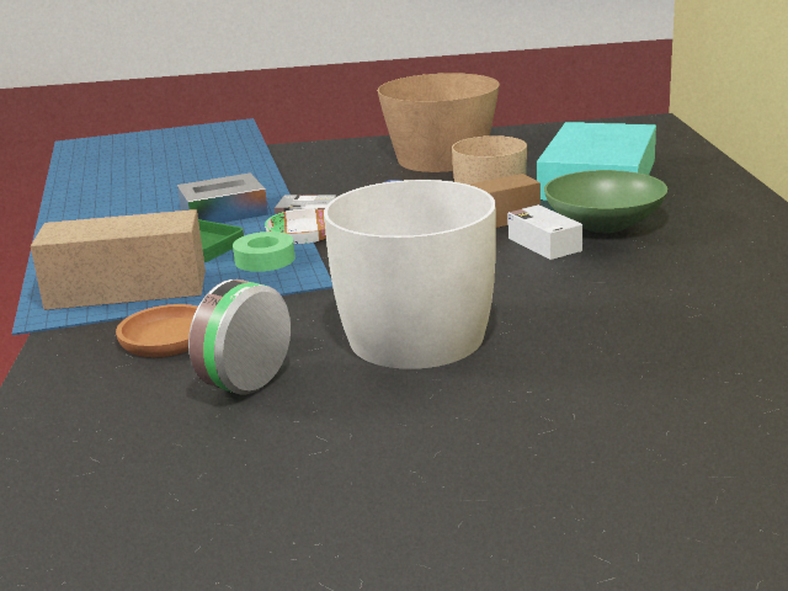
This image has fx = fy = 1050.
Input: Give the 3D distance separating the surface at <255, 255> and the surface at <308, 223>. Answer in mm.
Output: 131 millimeters
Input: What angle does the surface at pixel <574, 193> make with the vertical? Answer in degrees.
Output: 43 deg
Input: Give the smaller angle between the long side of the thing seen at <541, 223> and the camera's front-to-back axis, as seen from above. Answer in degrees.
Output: 27 deg
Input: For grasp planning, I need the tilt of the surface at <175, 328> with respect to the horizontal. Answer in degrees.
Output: 0 deg
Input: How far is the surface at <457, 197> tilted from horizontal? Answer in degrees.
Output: 90 deg
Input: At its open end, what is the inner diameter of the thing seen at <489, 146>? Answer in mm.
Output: 83 millimeters
